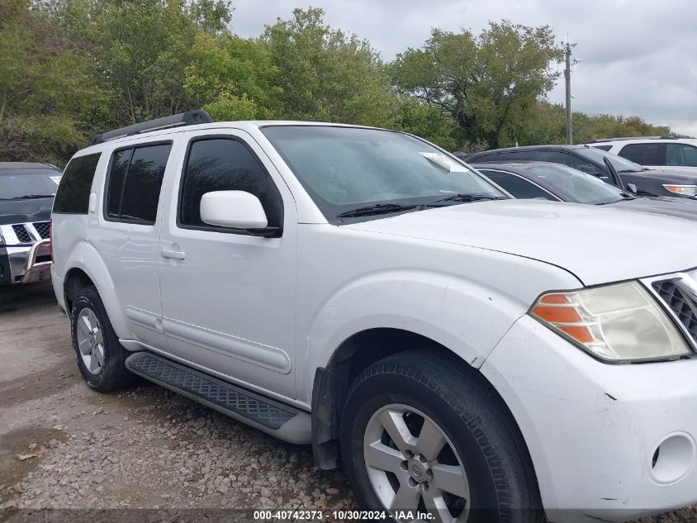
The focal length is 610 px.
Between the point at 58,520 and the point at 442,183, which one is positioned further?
the point at 442,183

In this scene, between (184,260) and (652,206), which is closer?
(184,260)

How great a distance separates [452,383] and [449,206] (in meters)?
1.09

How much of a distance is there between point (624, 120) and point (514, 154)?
197ft

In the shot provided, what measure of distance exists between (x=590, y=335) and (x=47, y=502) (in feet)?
8.76

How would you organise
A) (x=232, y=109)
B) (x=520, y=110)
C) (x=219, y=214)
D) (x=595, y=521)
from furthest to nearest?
(x=520, y=110), (x=232, y=109), (x=219, y=214), (x=595, y=521)

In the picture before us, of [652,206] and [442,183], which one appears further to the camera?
[652,206]

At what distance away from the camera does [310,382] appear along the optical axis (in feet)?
8.96

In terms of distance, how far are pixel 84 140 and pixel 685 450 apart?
82.0ft

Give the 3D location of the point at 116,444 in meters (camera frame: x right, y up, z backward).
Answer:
(-1.38, -1.09, -3.61)

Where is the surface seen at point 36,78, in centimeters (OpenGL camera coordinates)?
(-1054, 617, -2051)

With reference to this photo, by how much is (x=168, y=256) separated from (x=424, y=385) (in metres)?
1.91

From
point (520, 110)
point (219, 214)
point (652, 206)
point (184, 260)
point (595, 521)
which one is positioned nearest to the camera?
point (595, 521)

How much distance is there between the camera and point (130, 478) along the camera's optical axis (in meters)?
3.19

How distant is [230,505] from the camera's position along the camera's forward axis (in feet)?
9.51

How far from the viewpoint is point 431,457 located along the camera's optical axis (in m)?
2.22

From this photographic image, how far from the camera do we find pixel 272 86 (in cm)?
2181

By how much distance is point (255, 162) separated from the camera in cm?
311

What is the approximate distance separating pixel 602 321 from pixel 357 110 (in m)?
20.5

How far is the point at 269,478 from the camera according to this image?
124 inches

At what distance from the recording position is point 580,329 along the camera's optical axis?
1.89 metres

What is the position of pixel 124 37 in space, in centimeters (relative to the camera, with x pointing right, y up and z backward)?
(-906, 904, -2451)

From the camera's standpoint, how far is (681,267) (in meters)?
2.10
